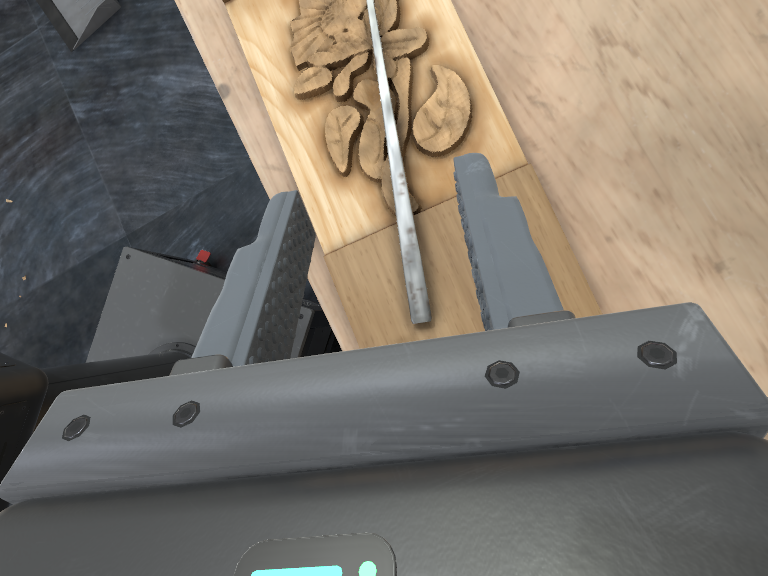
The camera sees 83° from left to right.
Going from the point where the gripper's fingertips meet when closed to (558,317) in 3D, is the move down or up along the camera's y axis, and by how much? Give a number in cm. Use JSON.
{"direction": "down", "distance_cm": 3.7}

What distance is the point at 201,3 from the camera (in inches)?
11.99

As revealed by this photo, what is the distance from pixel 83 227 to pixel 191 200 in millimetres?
365

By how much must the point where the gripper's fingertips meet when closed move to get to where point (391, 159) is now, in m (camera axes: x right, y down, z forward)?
(0.006, -0.040, 0.089)

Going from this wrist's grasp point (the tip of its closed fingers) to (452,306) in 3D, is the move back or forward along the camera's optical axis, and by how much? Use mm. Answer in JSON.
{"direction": "forward", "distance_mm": 85}

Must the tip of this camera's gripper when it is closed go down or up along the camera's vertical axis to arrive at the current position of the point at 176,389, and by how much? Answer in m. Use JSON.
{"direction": "down", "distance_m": 0.049}

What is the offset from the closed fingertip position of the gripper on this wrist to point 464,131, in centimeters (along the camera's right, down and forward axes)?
(4.6, -5.6, 9.1)

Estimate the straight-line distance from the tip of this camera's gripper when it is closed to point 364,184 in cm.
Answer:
10.7

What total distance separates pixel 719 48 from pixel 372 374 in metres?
0.303

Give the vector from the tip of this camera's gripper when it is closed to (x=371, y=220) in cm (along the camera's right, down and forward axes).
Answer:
(-0.6, -0.8, 10.0)

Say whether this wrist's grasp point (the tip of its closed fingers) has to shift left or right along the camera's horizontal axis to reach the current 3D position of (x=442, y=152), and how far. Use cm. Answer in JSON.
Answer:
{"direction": "right", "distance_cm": 3.4}

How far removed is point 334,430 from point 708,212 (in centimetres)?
26.9

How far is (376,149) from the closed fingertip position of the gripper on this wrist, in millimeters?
110

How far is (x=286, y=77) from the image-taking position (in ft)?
0.871

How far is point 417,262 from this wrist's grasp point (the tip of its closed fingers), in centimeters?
8.7

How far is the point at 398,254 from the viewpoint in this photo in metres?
0.243

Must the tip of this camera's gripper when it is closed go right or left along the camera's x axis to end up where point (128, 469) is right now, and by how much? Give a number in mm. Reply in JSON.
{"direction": "left", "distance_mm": 37}

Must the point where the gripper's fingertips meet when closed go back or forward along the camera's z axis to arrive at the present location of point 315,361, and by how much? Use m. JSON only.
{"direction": "back", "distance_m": 0.079}

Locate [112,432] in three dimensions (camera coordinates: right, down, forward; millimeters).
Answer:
(-45, 24, 72)

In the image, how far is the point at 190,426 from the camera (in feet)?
0.225
